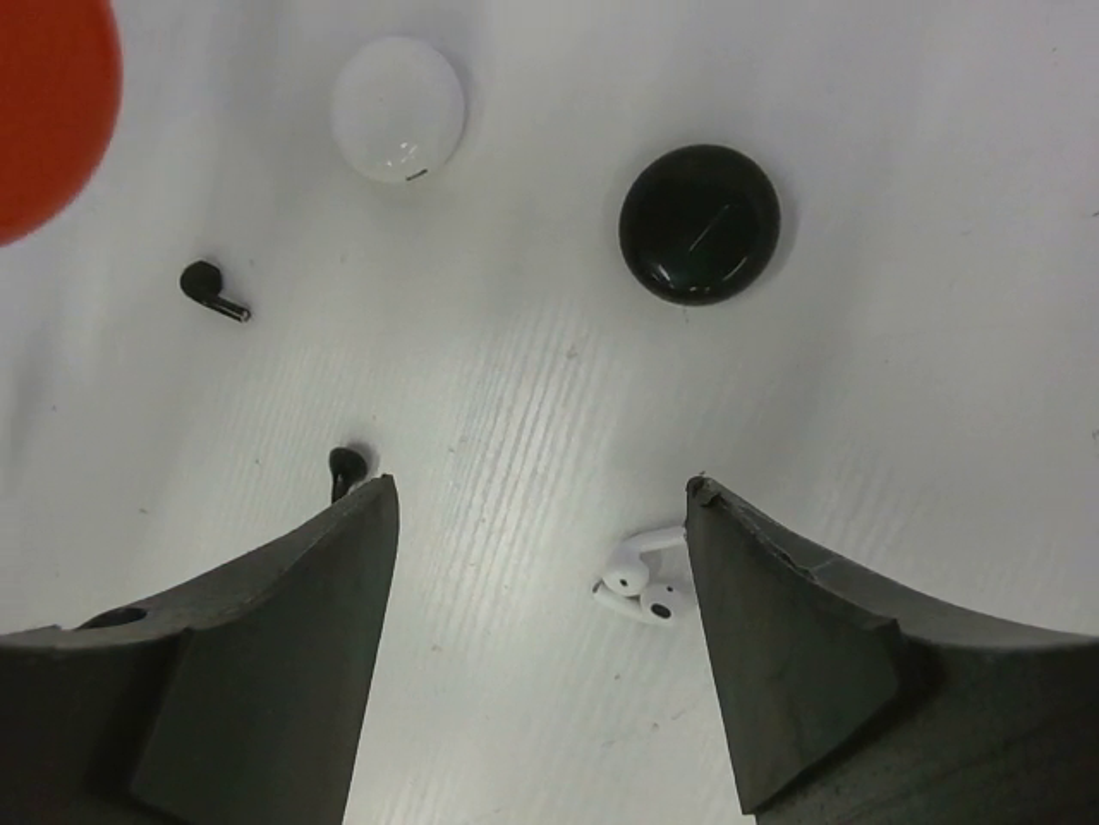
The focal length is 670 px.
Question: Is the black disc located at [699, 222] small enough across to fit a 2 centimeters opening?
Answer: no

Question: What's the camera's distance to the black disc located at [699, 222]? Round it.
Answer: 20 centimeters

